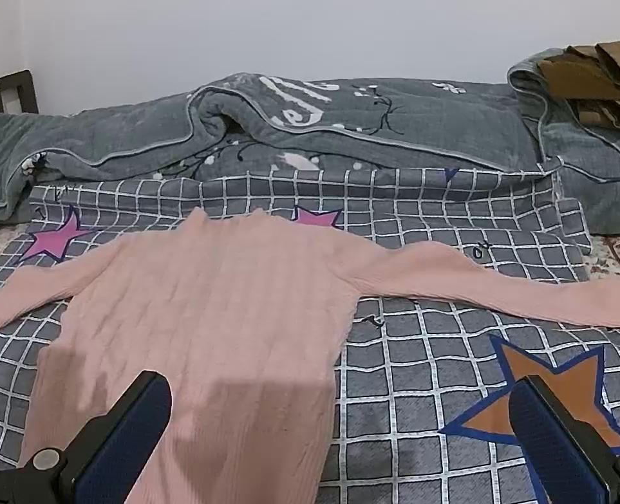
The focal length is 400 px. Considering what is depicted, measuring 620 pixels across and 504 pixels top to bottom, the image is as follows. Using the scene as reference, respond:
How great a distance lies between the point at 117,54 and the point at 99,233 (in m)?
0.72

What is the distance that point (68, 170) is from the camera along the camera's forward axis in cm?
68.4

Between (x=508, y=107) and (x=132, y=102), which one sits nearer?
(x=508, y=107)

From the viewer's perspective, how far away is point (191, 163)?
71.2 centimetres

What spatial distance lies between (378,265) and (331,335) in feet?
0.47

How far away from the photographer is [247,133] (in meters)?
0.72

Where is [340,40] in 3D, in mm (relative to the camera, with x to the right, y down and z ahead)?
(71, -551, 927)

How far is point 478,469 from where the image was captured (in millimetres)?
264

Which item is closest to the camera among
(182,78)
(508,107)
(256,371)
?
(256,371)

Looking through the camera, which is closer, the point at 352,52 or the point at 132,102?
the point at 352,52

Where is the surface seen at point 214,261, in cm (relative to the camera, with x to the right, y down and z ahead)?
(-13.1, 1.3, 53.6)

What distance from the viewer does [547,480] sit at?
0.234 ft

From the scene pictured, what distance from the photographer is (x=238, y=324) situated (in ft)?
1.37

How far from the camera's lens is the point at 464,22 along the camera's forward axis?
2.788 feet

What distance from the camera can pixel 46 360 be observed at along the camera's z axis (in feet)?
1.14

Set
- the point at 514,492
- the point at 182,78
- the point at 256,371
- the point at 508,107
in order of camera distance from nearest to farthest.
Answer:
1. the point at 514,492
2. the point at 256,371
3. the point at 508,107
4. the point at 182,78

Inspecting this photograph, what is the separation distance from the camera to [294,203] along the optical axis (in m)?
0.68

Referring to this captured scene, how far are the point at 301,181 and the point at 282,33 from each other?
1.762ft

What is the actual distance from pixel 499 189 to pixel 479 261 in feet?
0.57

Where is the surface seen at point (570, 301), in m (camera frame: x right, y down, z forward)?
(0.316, 0.060, 0.408)

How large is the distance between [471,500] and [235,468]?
0.624ft

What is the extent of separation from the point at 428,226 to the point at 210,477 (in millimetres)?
474

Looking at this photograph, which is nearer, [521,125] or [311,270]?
[311,270]
